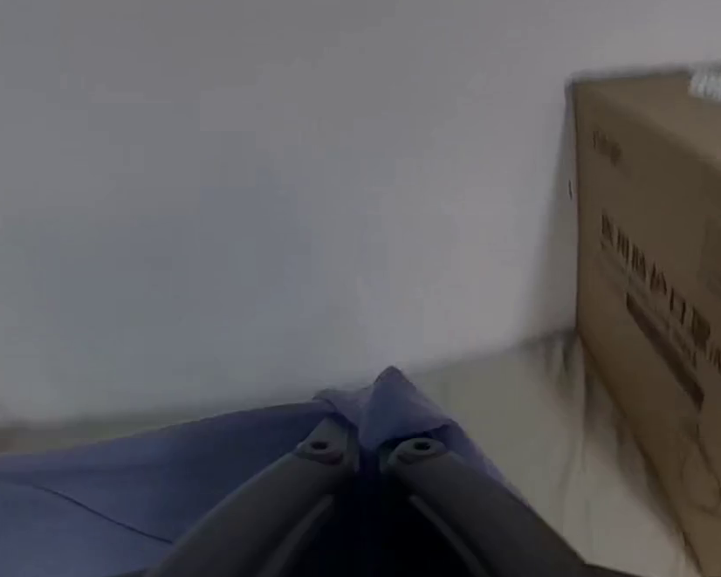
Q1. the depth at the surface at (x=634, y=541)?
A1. 555 mm.

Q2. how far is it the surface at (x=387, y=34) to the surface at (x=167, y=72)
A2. 311 mm.

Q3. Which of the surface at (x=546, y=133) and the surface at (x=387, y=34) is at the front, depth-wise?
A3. The surface at (x=387, y=34).

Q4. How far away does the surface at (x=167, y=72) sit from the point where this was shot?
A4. 610 mm.

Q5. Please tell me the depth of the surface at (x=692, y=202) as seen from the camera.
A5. 435 mm.

